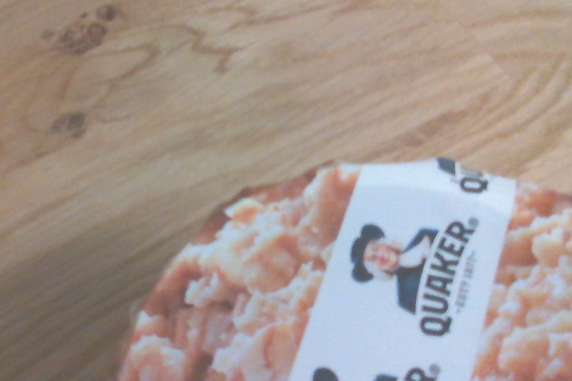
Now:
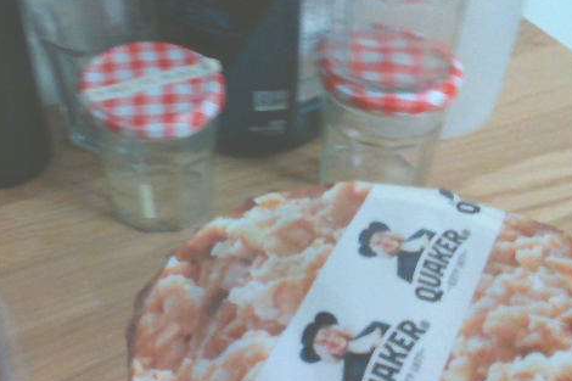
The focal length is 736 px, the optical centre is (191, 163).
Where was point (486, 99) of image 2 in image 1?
out of view
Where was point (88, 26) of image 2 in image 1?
out of view
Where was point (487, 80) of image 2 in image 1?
out of view
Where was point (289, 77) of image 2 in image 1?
out of view
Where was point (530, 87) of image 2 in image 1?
out of view
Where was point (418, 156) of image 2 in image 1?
out of view
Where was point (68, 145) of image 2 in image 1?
out of view
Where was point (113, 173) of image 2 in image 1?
out of view
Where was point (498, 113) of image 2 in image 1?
out of view
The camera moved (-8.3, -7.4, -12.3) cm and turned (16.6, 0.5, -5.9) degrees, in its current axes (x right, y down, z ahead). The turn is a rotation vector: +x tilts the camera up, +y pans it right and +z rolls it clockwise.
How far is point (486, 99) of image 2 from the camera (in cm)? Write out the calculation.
In image 1: out of view, so can't triangulate
Depth ≈ 51.2 cm
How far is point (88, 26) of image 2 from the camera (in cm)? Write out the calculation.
In image 1: out of view, so can't triangulate
Depth ≈ 44.9 cm
